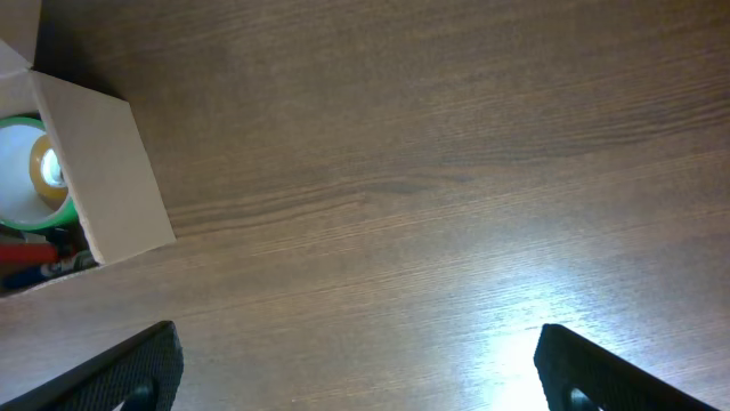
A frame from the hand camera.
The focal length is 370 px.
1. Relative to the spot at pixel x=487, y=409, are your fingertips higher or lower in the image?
higher
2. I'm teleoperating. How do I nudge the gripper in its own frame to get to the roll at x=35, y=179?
left 11.6 in, down 1.8 in, forward 9.3 in
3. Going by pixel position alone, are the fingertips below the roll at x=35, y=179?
yes
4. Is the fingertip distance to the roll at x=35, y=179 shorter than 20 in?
yes
